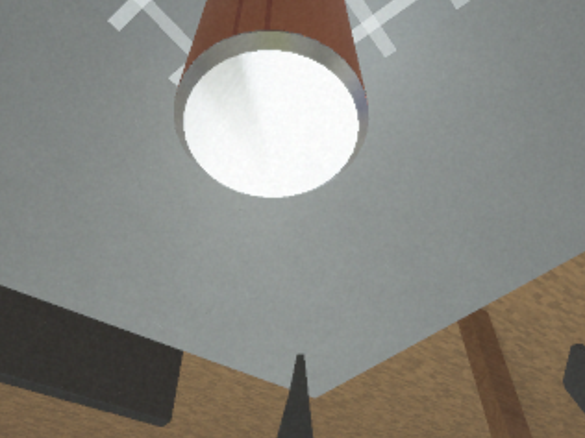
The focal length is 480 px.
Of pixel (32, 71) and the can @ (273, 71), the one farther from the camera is pixel (32, 71).
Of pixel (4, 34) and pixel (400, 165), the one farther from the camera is pixel (400, 165).
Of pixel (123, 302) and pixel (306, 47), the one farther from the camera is pixel (123, 302).
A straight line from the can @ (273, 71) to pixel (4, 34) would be 20.0 cm long.
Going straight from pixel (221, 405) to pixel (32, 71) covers 212.7 cm.
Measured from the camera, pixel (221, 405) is 217.7 cm away.
